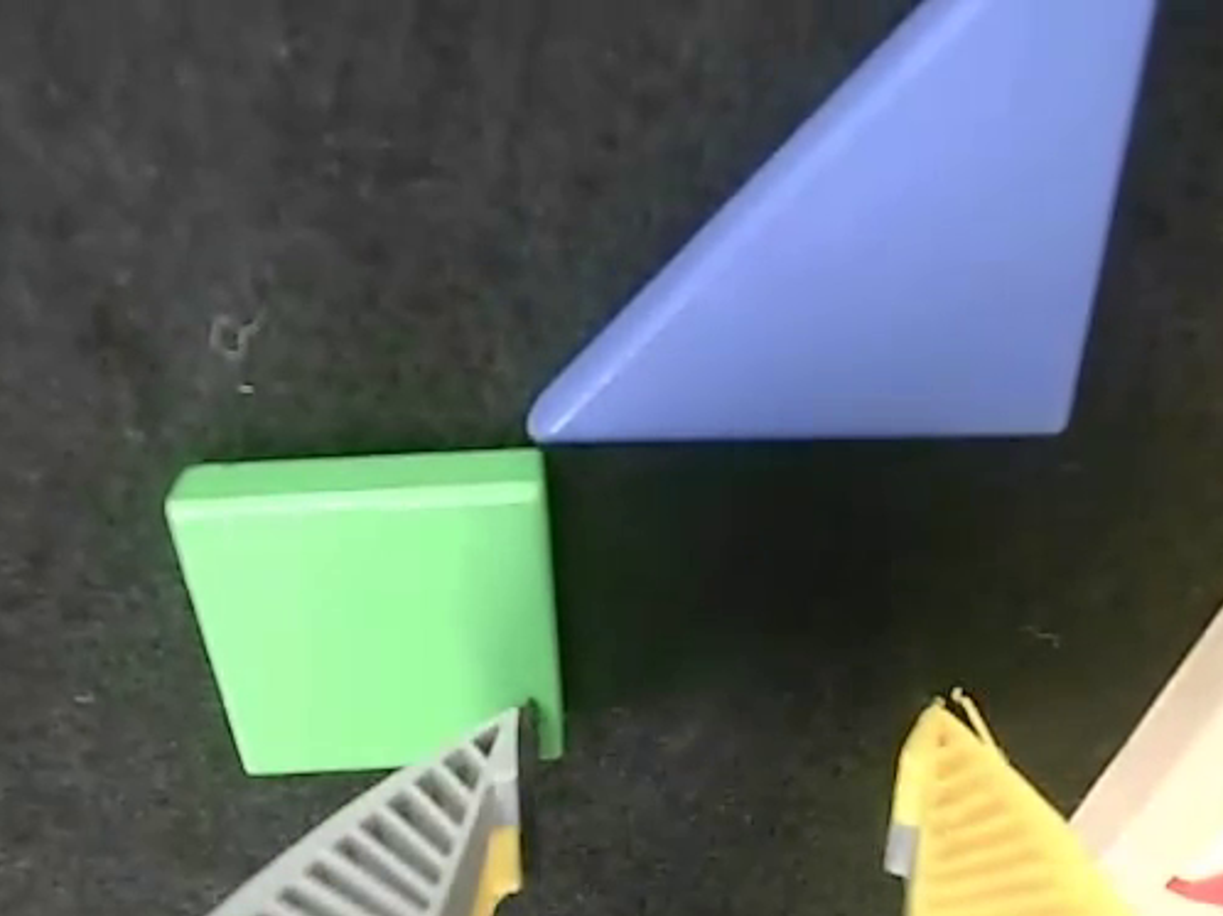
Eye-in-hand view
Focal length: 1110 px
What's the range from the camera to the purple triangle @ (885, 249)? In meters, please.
about 0.091 m
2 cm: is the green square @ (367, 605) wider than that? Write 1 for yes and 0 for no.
1
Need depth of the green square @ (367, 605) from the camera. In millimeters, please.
about 110 mm
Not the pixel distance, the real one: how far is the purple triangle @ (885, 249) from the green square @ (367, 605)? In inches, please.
about 2.3 in
